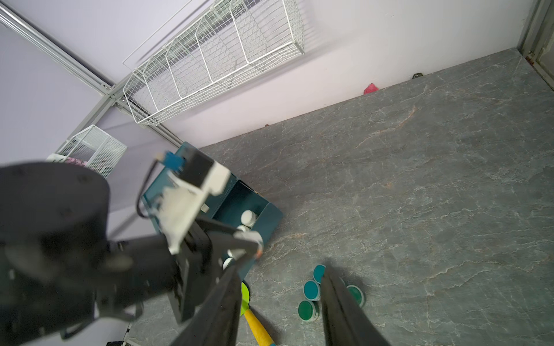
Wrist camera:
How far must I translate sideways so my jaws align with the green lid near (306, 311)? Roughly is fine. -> Around 2 in right.
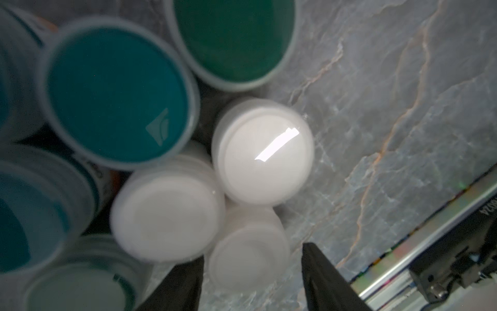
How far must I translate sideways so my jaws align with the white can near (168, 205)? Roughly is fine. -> Around 1 in left.
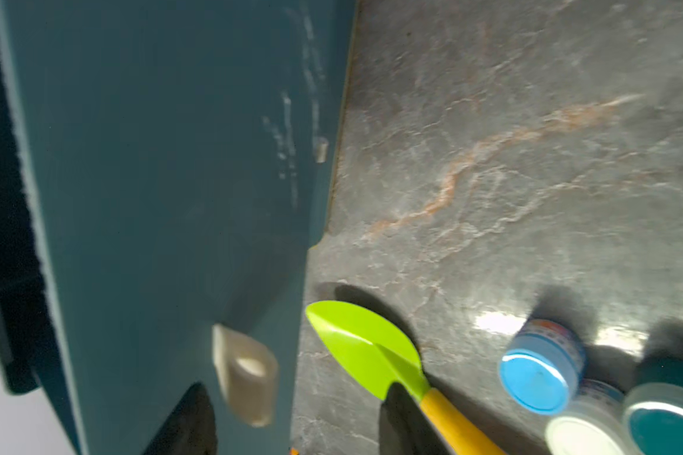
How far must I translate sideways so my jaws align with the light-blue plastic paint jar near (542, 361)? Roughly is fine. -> Around 5 in right.
